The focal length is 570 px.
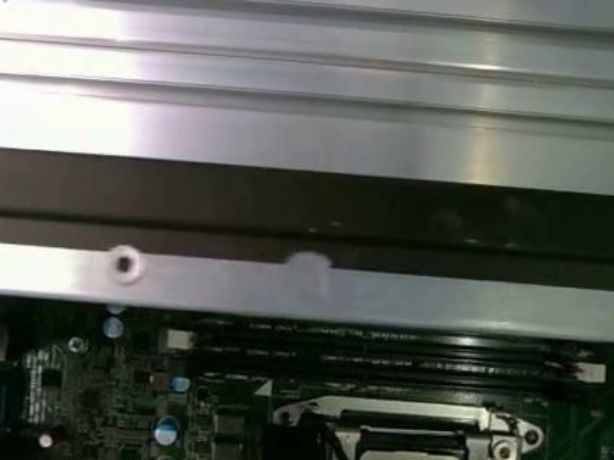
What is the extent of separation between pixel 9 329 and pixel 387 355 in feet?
0.460

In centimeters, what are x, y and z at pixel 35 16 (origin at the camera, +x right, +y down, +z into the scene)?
(-11.7, -9.2, 23.5)

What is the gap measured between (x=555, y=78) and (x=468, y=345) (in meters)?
0.127

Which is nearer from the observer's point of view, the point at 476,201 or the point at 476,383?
the point at 476,201

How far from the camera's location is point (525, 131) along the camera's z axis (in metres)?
0.261

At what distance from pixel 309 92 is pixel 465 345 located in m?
0.124

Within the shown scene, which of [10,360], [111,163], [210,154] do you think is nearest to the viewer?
[111,163]

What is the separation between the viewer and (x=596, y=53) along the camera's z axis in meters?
0.263

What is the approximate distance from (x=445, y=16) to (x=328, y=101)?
0.208 feet

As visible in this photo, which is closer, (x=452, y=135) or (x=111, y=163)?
(x=111, y=163)

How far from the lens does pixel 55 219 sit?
0.230 ft

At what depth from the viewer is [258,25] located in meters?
0.247

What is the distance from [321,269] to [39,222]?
3.6 centimetres

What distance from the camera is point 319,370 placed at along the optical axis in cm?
22.2

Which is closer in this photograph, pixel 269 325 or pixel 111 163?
pixel 111 163

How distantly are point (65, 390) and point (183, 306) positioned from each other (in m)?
0.172

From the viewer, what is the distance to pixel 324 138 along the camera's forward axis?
25.3 centimetres

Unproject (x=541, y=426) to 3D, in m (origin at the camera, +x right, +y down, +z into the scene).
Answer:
(0.091, 0.077, 0.231)

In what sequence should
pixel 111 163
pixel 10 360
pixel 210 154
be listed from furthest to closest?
pixel 210 154
pixel 10 360
pixel 111 163

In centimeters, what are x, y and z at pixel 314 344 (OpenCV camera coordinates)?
(0.2, 4.4, 22.2)

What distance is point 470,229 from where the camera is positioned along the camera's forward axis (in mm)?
73

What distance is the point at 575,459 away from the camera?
0.760 ft

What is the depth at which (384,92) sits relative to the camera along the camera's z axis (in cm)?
25.6
